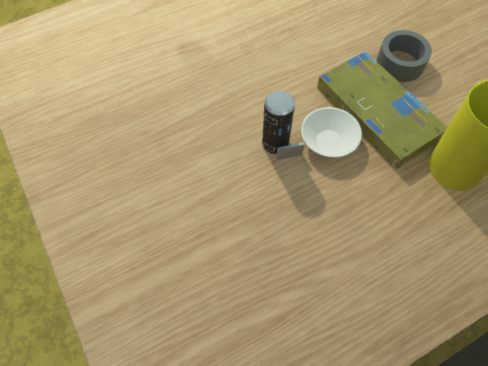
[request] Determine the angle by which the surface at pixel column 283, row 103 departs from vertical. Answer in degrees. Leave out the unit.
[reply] 90
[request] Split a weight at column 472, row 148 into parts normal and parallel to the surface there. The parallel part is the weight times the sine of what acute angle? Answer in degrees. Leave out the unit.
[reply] 89
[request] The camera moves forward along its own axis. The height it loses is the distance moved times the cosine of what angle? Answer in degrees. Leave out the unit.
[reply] 28
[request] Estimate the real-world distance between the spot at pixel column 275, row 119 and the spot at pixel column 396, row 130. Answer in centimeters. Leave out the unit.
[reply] 25.0
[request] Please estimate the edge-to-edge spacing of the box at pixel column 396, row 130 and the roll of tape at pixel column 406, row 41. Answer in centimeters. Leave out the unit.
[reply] 1.7
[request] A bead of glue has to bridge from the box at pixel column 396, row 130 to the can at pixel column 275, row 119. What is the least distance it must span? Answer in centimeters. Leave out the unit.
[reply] 12.8
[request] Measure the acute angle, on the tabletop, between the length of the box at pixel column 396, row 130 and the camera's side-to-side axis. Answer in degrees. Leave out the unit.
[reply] 56
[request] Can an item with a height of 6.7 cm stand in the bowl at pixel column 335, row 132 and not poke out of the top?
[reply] No
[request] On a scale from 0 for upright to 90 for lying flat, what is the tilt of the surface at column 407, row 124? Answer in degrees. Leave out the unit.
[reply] 90
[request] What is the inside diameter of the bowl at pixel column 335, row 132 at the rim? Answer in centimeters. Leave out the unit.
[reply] 10.9
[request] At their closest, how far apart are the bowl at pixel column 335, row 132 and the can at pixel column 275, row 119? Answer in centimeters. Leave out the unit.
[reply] 2.2
